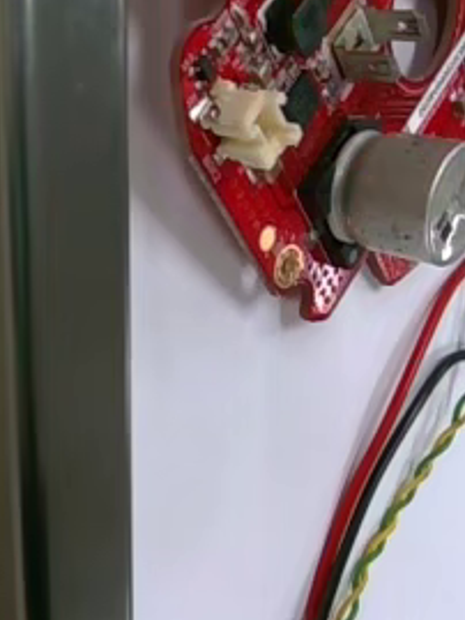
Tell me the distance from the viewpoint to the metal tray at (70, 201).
Roughly 7.8cm from the viewpoint.

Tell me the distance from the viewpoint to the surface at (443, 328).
Roughly 16.5cm from the viewpoint.

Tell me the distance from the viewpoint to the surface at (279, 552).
Roughly 14.5cm from the viewpoint.

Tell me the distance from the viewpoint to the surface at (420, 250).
Roughly 12.2cm from the viewpoint.

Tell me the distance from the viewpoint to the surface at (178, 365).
Roughly 12.4cm from the viewpoint.

